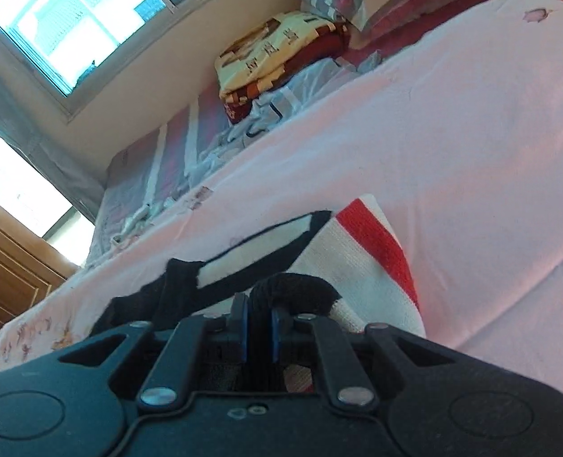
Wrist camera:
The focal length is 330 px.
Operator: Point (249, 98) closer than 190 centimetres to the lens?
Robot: Yes.
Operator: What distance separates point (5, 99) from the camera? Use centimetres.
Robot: 124.5 centimetres.
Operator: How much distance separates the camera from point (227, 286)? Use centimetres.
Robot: 25.4 centimetres.
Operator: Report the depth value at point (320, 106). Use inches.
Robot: 13.4 inches.
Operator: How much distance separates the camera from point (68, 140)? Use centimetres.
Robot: 160.0 centimetres.
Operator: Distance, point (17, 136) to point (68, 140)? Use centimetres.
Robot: 32.7 centimetres.
